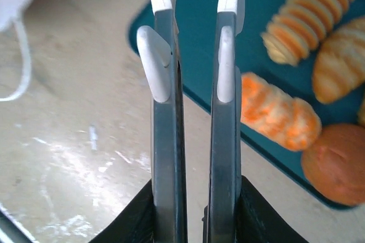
How much distance separates the camera from the fake bread at (281, 110)?
[A] 0.271 m
[B] 0.139 m
[A]
Exercise: find the lateral displacement from the fingertips to the fake bread at (281, 110).
[A] 0.093 m left
[B] 0.093 m right
[B]
